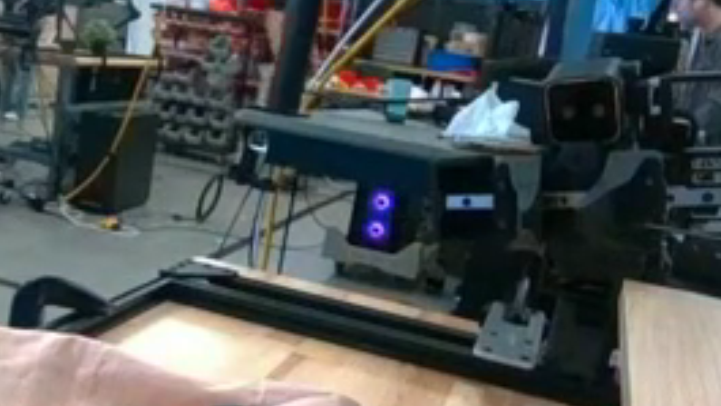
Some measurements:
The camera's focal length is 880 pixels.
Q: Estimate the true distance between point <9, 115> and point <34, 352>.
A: 379.1cm
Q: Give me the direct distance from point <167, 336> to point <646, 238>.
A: 38.9cm
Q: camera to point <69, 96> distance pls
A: 382.8cm
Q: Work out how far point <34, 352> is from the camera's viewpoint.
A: 54.6cm
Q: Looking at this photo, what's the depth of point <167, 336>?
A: 75.2cm
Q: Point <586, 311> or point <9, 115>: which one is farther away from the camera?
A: Point <9, 115>
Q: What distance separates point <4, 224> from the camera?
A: 315.9cm
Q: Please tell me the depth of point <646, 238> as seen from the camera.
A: 72.1cm
